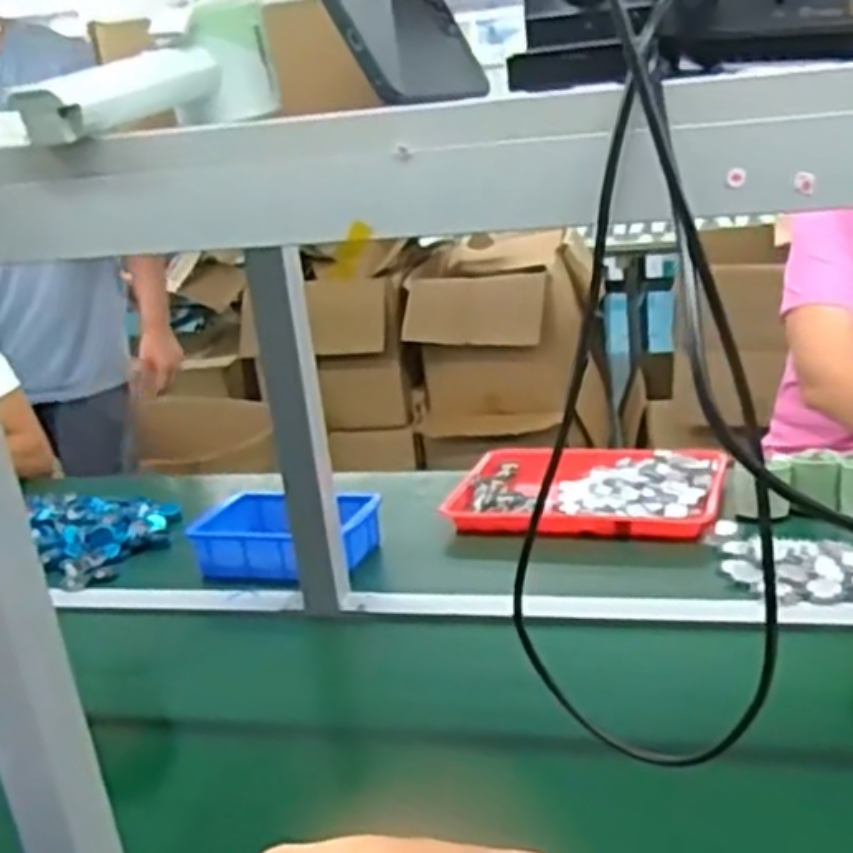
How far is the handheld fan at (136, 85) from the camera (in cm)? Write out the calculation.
Opposite edges: (8, 97), (268, 58)
True size ~ 13.9 cm
Size in pixels = sqrt((268 - 8)**2 + (97 - 58)**2) = 263 px
Focal length ~ 1000 px
Distance = focal length * true size / size in pixels = 1000 * 13.9 / 263 = 52.9 cm
